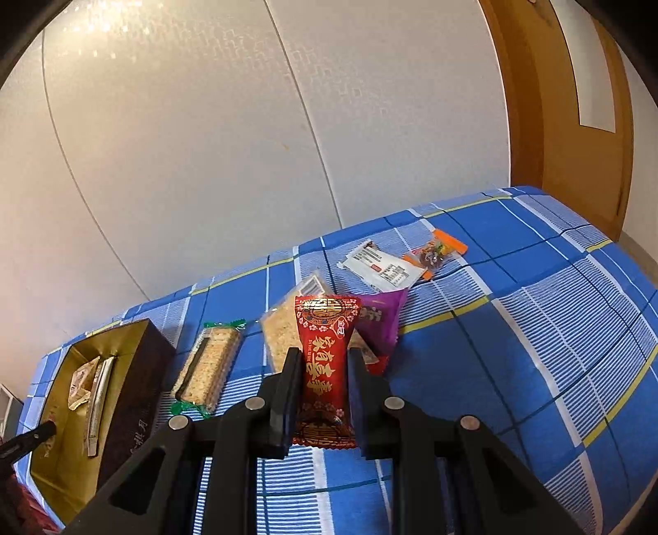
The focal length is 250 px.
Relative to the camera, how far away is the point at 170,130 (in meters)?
0.250

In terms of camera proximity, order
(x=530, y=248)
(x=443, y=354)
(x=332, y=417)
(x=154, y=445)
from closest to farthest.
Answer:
(x=154, y=445) < (x=332, y=417) < (x=443, y=354) < (x=530, y=248)

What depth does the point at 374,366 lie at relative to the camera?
0.548 feet

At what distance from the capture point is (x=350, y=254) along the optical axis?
0.282 metres

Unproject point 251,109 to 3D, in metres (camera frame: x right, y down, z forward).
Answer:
(-0.095, -0.233, 0.260)

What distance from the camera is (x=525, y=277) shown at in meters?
0.192

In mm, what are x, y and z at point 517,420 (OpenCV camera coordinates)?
(127, 87, 112)

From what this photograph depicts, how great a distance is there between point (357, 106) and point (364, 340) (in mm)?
303

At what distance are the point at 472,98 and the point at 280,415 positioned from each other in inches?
18.66

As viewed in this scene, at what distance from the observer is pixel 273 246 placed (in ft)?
1.286

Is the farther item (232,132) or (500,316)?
(232,132)

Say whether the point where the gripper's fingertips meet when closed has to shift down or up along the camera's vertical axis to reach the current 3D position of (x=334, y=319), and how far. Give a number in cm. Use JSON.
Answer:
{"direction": "up", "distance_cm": 2.0}

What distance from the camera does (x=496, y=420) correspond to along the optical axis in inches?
4.70

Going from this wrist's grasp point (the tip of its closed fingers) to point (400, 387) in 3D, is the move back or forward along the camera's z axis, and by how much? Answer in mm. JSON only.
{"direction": "forward", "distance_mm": 35}

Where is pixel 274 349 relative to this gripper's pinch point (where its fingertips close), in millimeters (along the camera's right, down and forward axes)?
(-41, 14, 71)

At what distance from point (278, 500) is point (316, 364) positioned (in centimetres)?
11.0

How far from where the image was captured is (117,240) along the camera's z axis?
326 millimetres

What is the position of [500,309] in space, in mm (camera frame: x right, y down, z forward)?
(152, 18, 179)

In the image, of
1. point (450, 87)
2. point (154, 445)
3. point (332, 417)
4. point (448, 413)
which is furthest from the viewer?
point (450, 87)

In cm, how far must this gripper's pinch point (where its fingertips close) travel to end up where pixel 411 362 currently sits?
8.2

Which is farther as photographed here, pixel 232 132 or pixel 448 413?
pixel 232 132

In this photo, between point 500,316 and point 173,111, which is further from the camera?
point 173,111

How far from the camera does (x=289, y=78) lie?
0.791ft

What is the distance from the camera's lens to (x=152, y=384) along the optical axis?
20.6cm

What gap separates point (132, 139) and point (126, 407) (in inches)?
13.67

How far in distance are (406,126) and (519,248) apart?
23.1cm

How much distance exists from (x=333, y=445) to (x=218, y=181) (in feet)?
1.130
